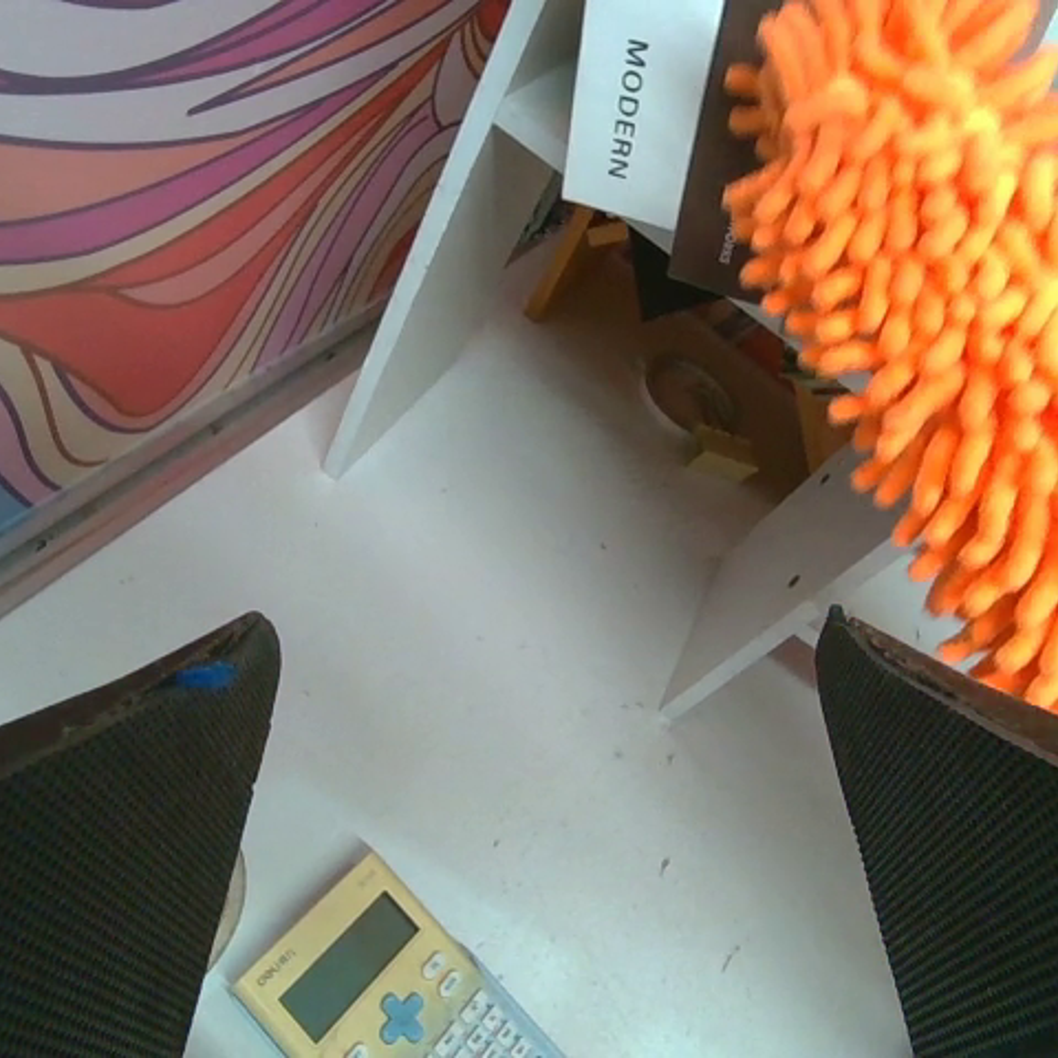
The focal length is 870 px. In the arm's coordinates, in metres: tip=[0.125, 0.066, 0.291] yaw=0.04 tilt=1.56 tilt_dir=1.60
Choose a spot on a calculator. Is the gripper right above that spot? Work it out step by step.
Calculator: pixel (366, 979)
Going straight down, the gripper lands at: (248, 962)
Gap right in the image ≈ 0.049 m
Gap up in the image ≈ -0.002 m
Image right, in the arm's axes = (cos(yaw), sin(yaw)) = (cos(0.04), sin(0.04)) = (0.999, 0.040)
Image up, in the arm's axes = (-sin(yaw), cos(yaw)) = (-0.040, 0.999)
Move = gap right * image right + gap up * image up = 0.049 * (0.999, 0.040) + (-0.002) * (-0.040, 0.999) = (0.049, 0.000) m
Target = tip + move = (0.125, 0.066) + (0.049, 0.000) = (0.174, 0.066) m
Length of the move = sqrt(0.049^2 + 0.000^2) = 0.049 m
Lined up (within 0.02 m)? 0.049 >= 0.02, so no
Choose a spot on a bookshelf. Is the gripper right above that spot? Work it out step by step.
Bookshelf: pixel (816, 552)
Going straight down, the gripper lands at: (248, 962)
Gap right in the image ≈ 0.224 m
Gap up in the image ≈ 0.190 m
Image right, in the arm's axes = (cos(yaw), sin(yaw)) = (cos(0.04), sin(0.04)) = (0.999, 0.040)
Image up, in the arm's axes = (-sin(yaw), cos(yaw)) = (-0.040, 0.999)
Move = gap right * image right + gap up * image up = 0.224 * (0.999, 0.040) + 0.190 * (-0.040, 0.999) = (0.216, 0.199) m
Target = tip + move = (0.125, 0.066) + (0.216, 0.199) = (0.341, 0.265) m
Length of the move = sqrt(0.216^2 + 0.199^2) = 0.294 m
Lined up (within 0.02 m)? 0.294 >= 0.02, so no
